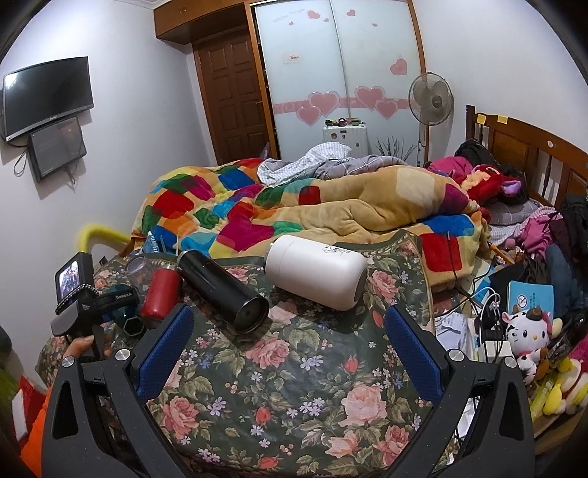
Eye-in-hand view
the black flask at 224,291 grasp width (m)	0.056
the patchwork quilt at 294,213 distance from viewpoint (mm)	726
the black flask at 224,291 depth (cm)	30.4
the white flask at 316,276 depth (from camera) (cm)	28.9
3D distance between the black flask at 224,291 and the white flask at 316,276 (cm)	12.8
